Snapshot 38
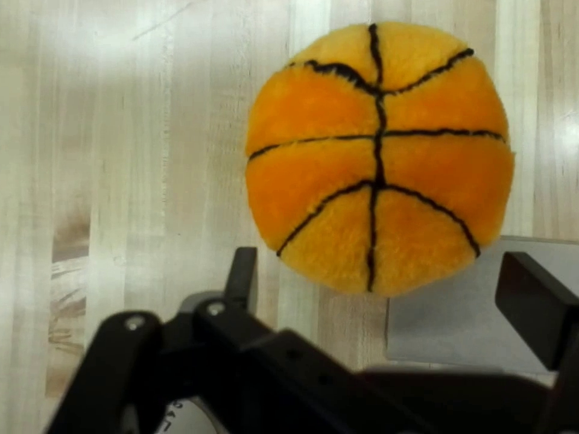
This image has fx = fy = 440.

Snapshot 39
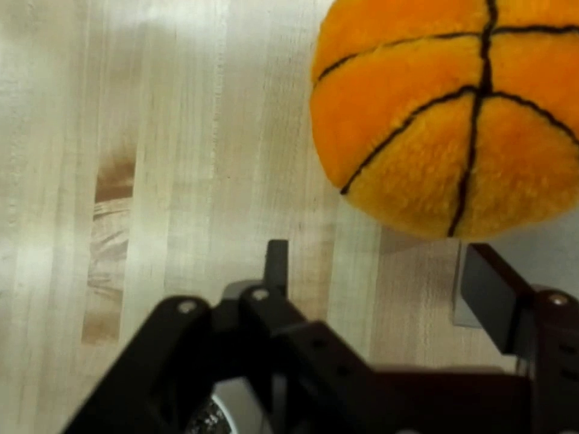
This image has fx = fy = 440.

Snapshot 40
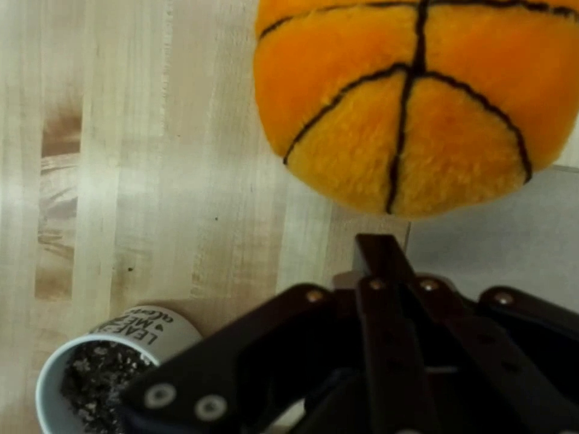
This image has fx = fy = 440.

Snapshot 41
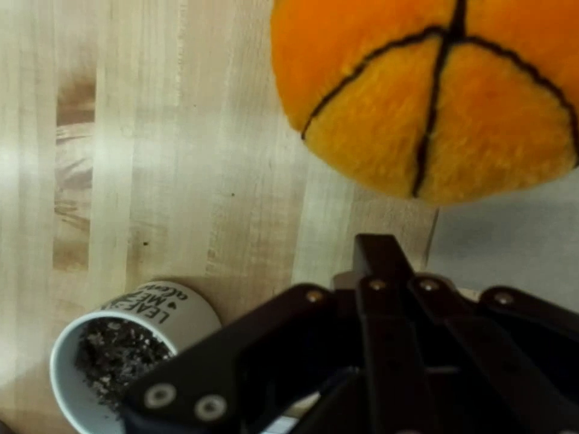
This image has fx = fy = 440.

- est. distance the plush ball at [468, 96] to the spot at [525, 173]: 3.4 cm
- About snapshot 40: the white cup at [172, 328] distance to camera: 25.3 cm
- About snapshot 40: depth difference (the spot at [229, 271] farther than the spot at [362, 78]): 12.5 cm
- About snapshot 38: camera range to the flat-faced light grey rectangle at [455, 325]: 27.3 cm
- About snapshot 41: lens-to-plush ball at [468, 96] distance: 12.2 cm
